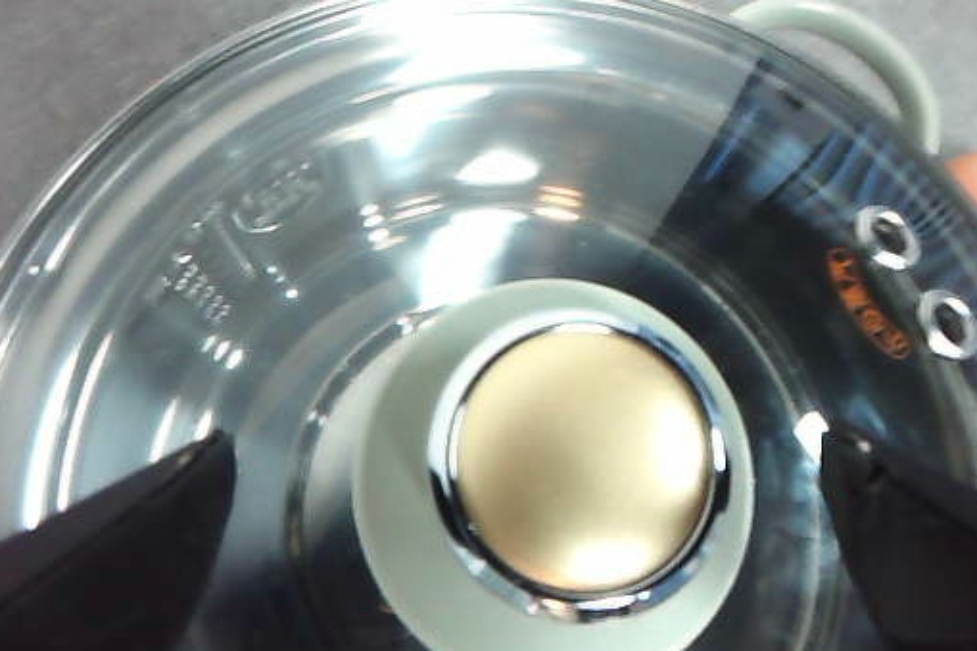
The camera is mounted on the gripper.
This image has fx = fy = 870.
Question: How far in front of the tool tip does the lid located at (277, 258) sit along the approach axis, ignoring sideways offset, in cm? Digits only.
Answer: 10

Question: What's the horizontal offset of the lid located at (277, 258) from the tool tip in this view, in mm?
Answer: left by 65

